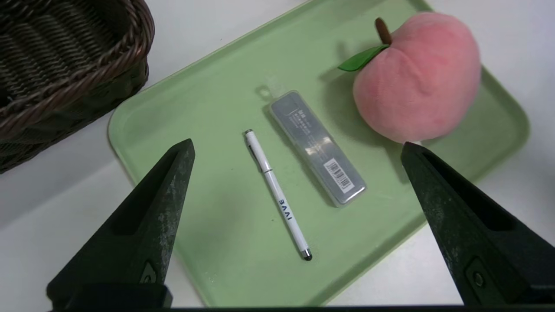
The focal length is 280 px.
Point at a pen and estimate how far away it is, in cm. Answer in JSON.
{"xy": [277, 195], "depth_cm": 27.0}
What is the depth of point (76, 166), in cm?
27.6
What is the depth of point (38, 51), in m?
0.29
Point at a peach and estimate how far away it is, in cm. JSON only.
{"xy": [416, 77], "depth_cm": 22.5}
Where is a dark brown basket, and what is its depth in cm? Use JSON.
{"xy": [64, 64], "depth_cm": 29.2}
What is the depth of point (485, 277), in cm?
7.4
